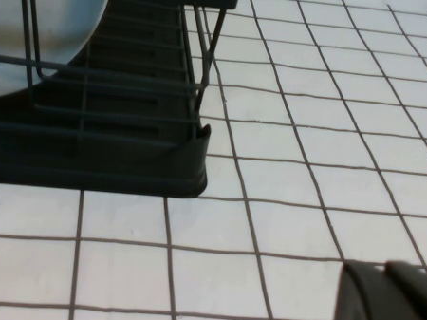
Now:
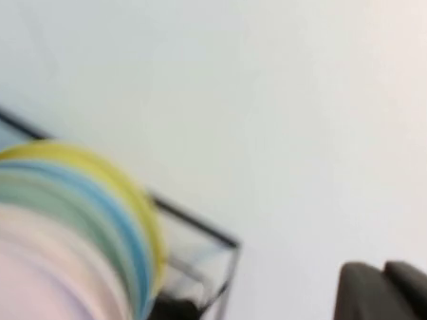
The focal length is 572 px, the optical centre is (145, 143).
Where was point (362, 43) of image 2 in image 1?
out of view
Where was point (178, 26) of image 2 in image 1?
out of view
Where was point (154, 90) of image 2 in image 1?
out of view
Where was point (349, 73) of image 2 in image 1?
out of view
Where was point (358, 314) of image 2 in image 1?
on the gripper
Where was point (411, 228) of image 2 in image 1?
out of view
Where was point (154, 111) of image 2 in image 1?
out of view
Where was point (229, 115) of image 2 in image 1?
out of view
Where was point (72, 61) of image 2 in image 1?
out of view
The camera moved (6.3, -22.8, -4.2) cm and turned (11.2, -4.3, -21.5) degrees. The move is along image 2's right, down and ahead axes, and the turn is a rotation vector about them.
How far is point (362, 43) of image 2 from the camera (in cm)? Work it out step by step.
Same point in image 1: out of view, so can't triangulate
Depth by eye ~ 43.8 cm
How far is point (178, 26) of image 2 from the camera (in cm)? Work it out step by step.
Same point in image 1: out of view, so can't triangulate
Depth by eye ~ 45.6 cm
